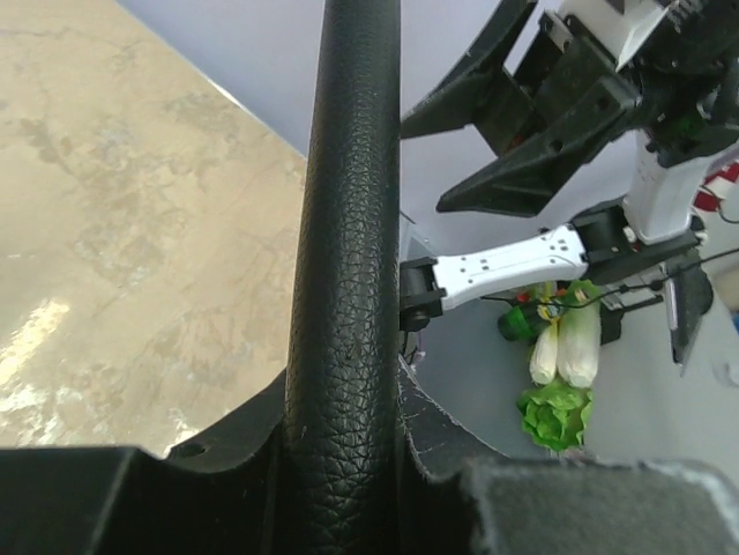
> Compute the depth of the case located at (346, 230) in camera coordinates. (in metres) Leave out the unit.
0.089
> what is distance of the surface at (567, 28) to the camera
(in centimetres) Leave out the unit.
28.3
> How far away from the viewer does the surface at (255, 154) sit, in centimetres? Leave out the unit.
71.5
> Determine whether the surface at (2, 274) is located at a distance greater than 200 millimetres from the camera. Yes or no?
Yes.
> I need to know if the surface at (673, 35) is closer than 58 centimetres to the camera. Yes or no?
Yes.
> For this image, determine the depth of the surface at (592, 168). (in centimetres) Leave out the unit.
77.4
